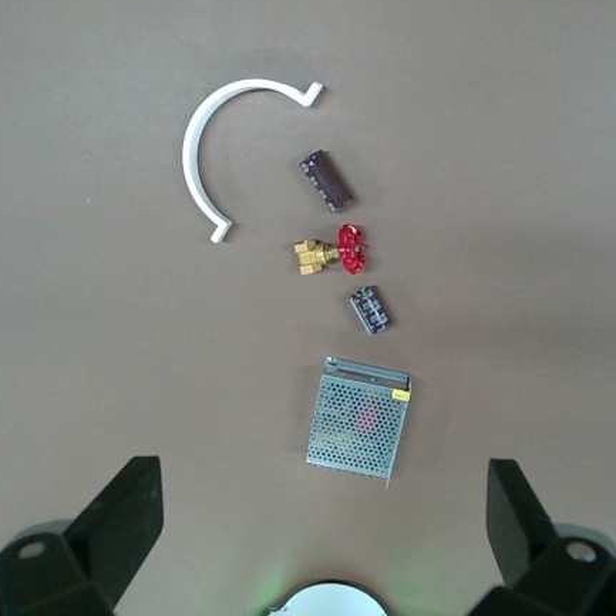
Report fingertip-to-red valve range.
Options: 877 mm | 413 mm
413 mm
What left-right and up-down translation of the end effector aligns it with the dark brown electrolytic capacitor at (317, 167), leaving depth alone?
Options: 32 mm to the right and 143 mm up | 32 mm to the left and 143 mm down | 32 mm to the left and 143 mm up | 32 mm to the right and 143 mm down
32 mm to the left and 143 mm up
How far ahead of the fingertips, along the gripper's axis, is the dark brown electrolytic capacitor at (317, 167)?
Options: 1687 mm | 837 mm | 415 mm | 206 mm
415 mm
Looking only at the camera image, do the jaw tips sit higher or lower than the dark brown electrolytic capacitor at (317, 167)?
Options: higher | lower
lower
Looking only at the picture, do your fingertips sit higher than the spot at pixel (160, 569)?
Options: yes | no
yes
